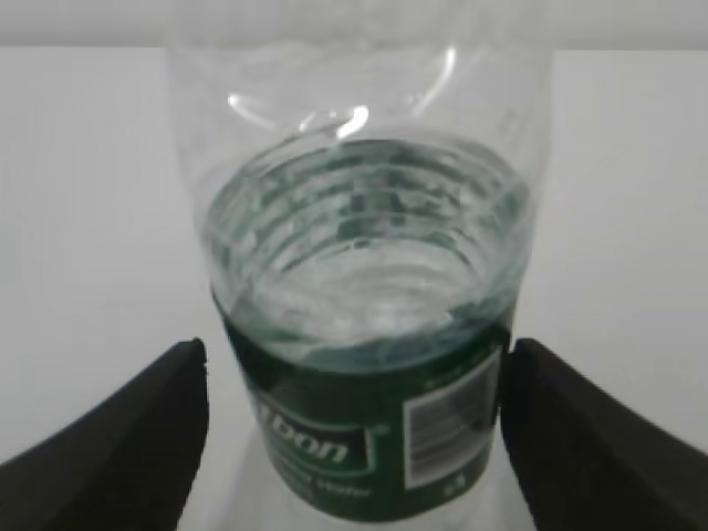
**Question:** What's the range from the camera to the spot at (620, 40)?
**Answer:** 35.4 cm

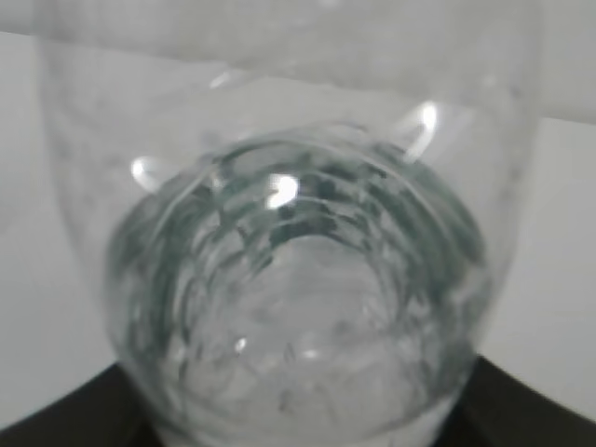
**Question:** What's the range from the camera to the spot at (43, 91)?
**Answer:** 41.4 cm

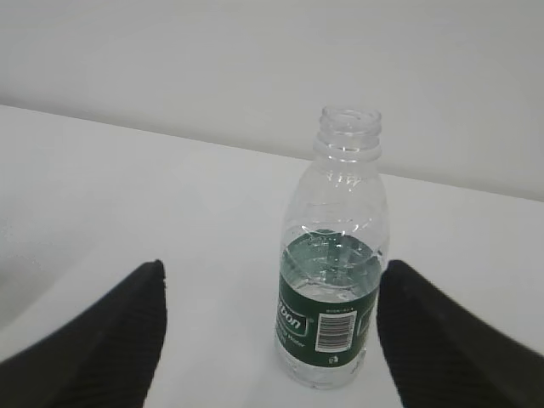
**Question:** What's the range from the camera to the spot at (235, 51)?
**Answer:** 48.8 cm

